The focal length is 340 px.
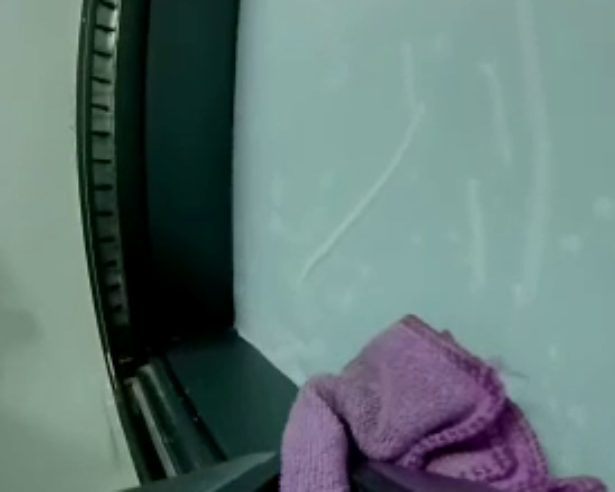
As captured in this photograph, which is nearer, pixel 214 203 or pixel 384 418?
pixel 384 418

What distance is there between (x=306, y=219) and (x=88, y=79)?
0.511 feet

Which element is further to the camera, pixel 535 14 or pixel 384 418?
pixel 384 418

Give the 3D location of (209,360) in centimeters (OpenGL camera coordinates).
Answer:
(-6.2, -7.1, -20.2)

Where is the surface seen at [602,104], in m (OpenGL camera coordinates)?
(0.065, 0.034, -0.058)

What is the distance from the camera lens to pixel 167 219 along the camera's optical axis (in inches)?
8.21

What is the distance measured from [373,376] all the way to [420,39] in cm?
11.1

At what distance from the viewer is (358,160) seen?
0.127m

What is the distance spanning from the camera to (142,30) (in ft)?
0.582

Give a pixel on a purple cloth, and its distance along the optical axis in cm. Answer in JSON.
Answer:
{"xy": [387, 434], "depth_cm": 9.3}

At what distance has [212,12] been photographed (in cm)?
19.4

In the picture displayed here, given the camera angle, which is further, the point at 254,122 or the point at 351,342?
the point at 254,122

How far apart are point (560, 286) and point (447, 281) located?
0.034m

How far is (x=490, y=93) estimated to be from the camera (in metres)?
0.082

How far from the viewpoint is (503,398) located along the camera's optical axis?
8.7cm

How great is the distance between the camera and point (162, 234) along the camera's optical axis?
0.209m

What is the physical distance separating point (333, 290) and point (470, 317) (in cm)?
6.5

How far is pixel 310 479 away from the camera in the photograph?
0.084 m
